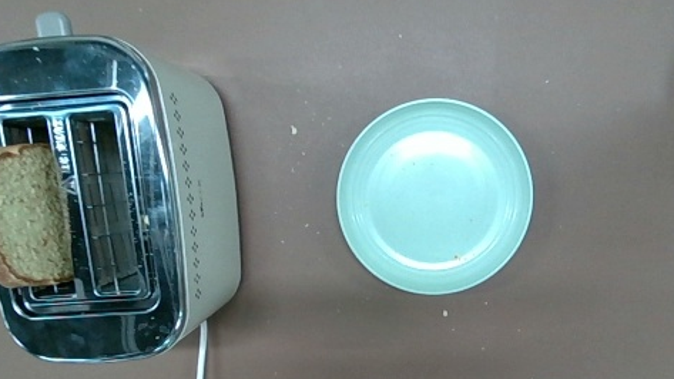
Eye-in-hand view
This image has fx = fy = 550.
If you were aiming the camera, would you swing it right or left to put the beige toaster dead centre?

left

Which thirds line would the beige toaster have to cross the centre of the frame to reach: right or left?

right

